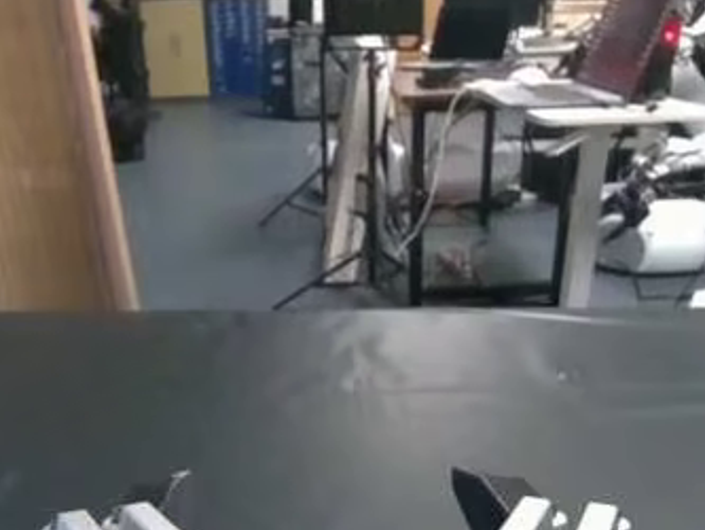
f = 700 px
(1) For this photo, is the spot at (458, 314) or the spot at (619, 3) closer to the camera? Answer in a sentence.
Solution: Between the spot at (458, 314) and the spot at (619, 3), the one more in the foreground is the spot at (458, 314).
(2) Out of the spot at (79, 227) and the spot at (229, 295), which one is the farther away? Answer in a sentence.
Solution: For the spot at (79, 227) versus the spot at (229, 295), the deeper object is the spot at (229, 295).
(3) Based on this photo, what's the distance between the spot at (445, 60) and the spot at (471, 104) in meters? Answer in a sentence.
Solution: As the crow flies, the spot at (445, 60) to the spot at (471, 104) is 1.02 m.
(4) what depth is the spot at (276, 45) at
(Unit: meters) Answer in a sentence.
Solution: The camera's distance to the spot at (276, 45) comes out to 6.40 m.
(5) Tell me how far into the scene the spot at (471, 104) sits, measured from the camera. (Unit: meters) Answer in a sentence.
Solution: From where the picture was taken, the spot at (471, 104) is about 2.07 m away.
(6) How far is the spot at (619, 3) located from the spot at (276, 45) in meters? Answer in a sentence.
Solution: Measured in 3D, the distance from the spot at (619, 3) to the spot at (276, 45) is 5.03 m.
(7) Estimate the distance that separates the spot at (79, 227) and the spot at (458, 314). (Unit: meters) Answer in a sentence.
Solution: The distance separating the spot at (79, 227) and the spot at (458, 314) is roughly 1.67 m.
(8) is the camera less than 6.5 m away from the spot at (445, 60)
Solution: yes
